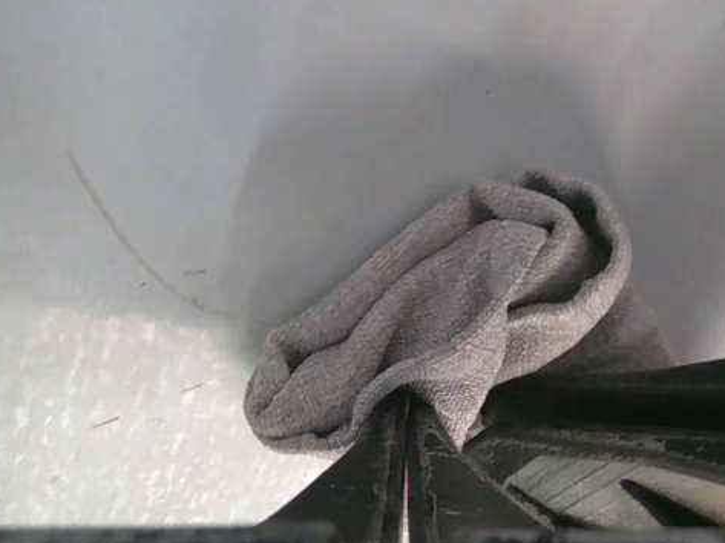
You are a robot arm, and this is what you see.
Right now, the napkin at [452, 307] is 3.3 cm from the gripper tips.
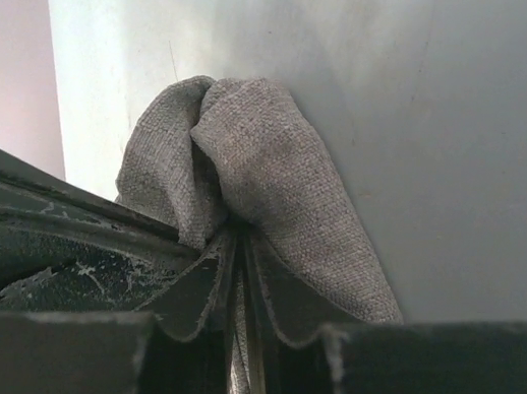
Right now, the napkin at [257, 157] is 3.9 cm from the gripper tips.
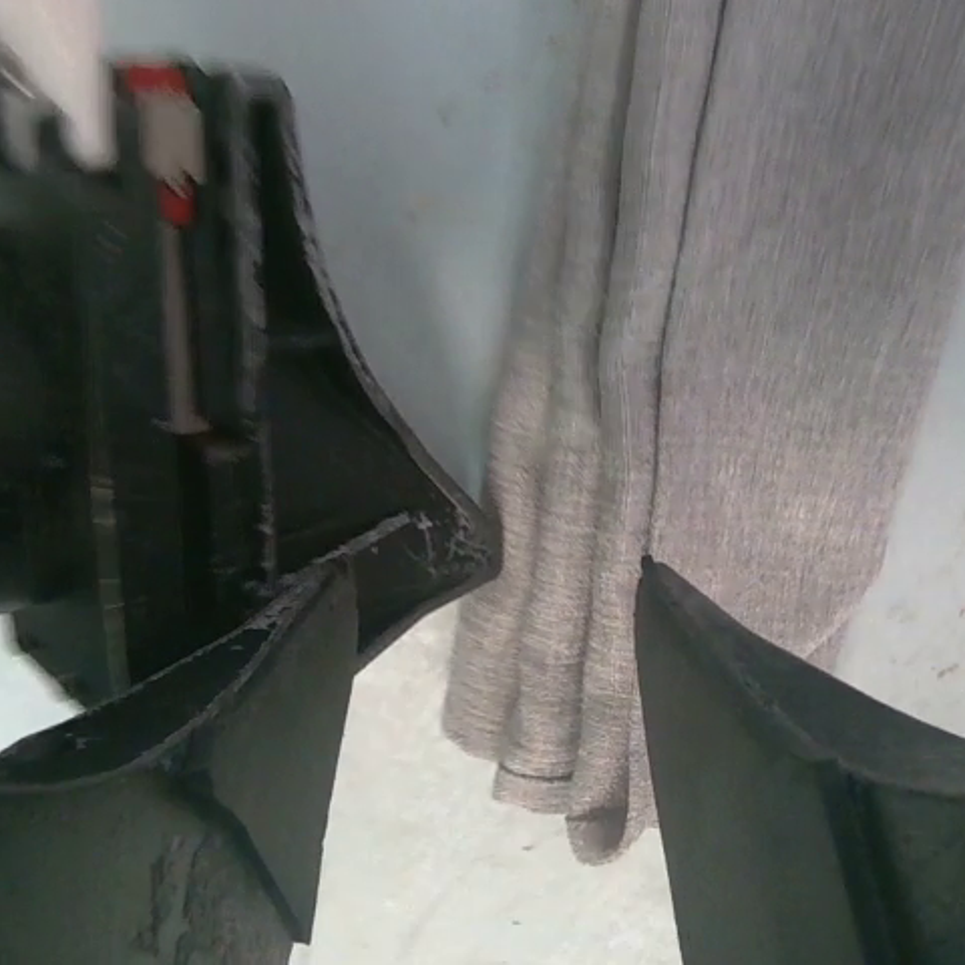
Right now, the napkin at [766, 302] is 8.6 cm from the gripper tips.
